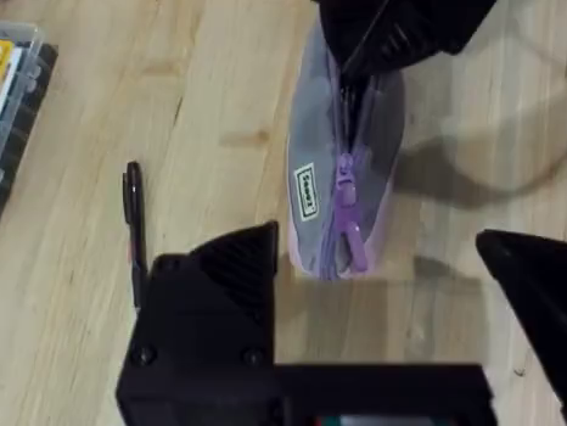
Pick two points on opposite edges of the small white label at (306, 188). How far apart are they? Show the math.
Physical size ≈ 4.0 cm
Edges: (304, 166), (310, 220)
Size in the image = √((310 - 304)² + (220 - 166)²) = 54 px
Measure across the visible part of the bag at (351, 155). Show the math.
Physical size ≈ 8.2 cm
Edges: (289, 144), (394, 163)
Size in the image = √((394 - 289)² + (163 - 144)²) = 107 px
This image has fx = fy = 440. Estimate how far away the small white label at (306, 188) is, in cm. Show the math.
Depth = focal length · physical size / size in the image = 440 · 4.0 / 54 = 32.6 cm
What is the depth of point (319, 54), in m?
0.326
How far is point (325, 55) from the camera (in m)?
0.317
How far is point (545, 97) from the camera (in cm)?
38.3
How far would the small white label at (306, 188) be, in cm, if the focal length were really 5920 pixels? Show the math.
Depth = focal length · physical size / size in the image = 5920 · 4.0 / 54 = 438.5 cm
